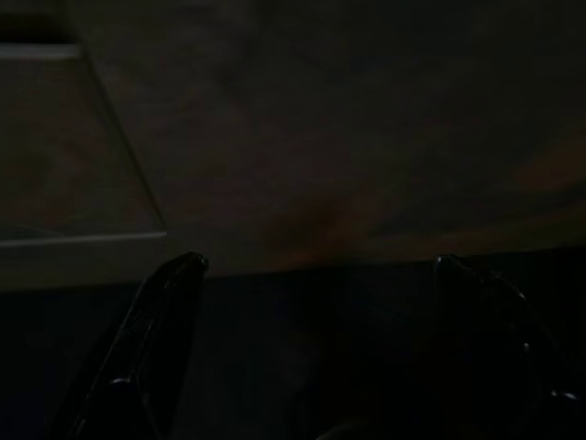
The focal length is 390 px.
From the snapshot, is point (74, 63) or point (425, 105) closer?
point (74, 63)

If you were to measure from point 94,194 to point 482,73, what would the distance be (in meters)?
0.256

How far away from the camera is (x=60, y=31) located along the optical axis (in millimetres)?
143

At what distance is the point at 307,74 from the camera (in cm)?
18.1

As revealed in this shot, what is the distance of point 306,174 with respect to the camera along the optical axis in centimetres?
28.7

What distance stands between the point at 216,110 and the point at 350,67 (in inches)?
2.76

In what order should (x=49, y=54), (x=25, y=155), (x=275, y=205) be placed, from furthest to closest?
1. (x=275, y=205)
2. (x=25, y=155)
3. (x=49, y=54)

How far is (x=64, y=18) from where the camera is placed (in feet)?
0.453

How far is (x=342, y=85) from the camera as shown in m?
0.191

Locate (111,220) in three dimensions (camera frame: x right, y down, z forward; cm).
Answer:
(-15.5, 0.1, 32.9)

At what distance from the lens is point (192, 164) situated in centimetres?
25.1

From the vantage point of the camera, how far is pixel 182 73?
17.0 centimetres

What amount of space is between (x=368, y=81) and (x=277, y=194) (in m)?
0.144

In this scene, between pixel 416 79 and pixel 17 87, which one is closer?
pixel 17 87

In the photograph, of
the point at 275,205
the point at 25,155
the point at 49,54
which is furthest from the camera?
the point at 275,205

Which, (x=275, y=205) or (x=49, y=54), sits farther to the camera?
(x=275, y=205)

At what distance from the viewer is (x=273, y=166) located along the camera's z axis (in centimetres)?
26.8

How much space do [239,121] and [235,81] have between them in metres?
0.033

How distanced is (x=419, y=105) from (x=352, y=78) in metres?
0.051

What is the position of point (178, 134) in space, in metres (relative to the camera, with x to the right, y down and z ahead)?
(-0.064, -0.048, 0.216)

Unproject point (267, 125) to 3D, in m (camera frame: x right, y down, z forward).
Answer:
(-0.014, -0.053, 0.217)

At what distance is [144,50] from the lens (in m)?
0.155

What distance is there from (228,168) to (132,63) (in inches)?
4.23
